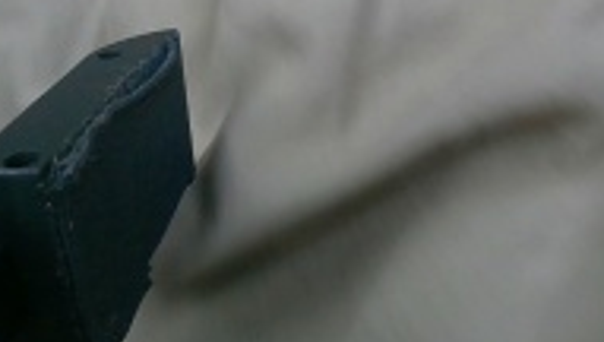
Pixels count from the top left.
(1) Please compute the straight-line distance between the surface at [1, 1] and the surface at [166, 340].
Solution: ~0.059 metres
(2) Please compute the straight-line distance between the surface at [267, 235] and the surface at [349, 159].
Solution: ~0.015 metres
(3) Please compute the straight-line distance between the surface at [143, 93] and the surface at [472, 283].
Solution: ~0.053 metres
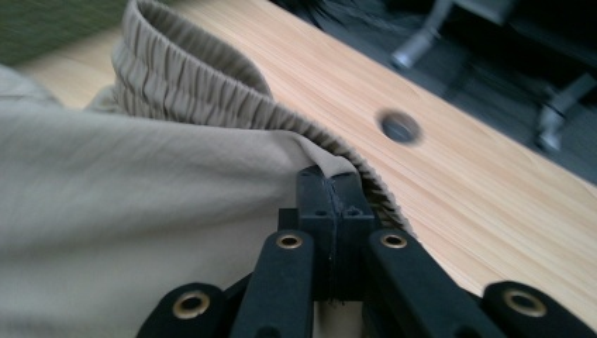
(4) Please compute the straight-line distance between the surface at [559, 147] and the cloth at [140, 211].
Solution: ~1.819 metres
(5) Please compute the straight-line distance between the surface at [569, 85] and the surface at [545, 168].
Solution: ~1.737 metres
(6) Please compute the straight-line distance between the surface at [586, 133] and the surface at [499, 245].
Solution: ~1.794 metres
